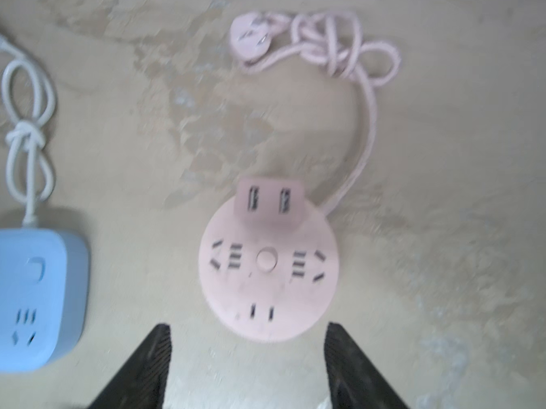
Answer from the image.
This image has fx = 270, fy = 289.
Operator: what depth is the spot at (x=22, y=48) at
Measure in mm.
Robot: 259 millimetres
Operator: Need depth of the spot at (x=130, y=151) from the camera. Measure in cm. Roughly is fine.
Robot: 24 centimetres
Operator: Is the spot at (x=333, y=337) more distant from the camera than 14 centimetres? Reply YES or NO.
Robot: NO
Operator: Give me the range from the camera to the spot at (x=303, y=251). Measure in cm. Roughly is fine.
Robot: 20 centimetres
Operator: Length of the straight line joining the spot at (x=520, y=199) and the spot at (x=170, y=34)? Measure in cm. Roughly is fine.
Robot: 33 centimetres
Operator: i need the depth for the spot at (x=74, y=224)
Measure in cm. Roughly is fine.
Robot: 23 centimetres
